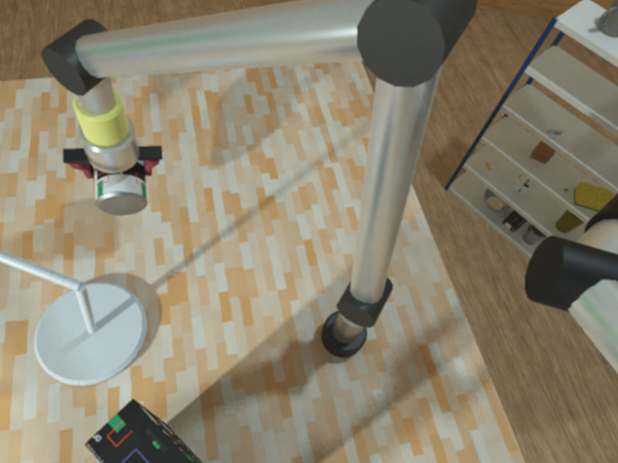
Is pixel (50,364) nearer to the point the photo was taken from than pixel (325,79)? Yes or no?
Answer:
yes
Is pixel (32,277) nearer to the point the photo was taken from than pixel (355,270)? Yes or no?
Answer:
no
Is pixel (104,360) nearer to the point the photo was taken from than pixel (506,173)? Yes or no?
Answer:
yes
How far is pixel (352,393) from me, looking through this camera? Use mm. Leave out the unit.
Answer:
694
